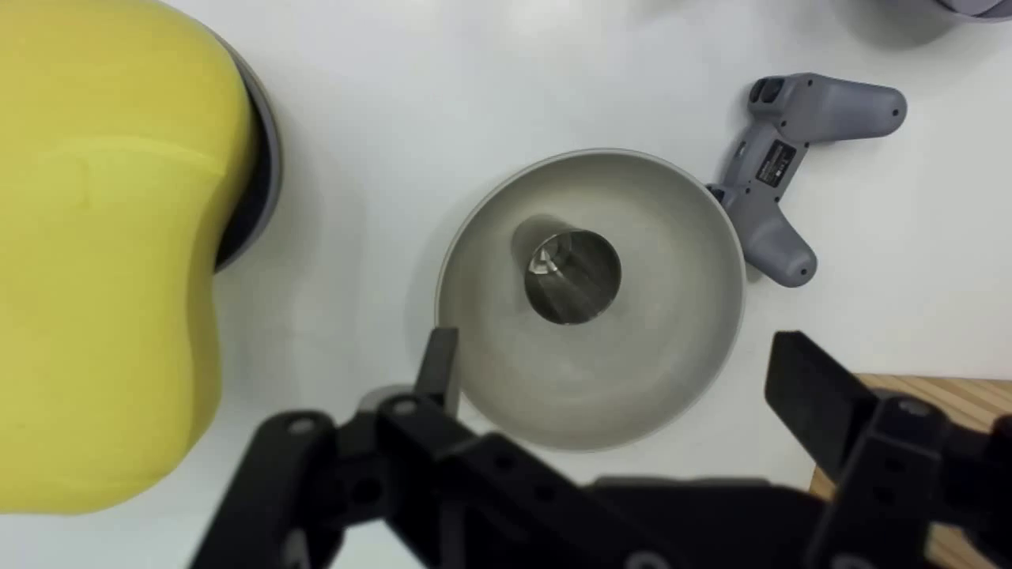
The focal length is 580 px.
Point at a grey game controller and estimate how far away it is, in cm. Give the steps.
Position in the image: (809, 107)
Edge pixels: (743, 251), (842, 79)
Span in the image = √((842 - 743)² + (251 - 79)²) = 198 px
Physical span ≈ 13.0 cm
Distance from the camera = focal length × physical span / span in the image = 580 × 13.0 / 198 = 38.1 cm
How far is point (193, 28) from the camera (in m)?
0.259
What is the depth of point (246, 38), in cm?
36.4
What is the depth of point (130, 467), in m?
0.252
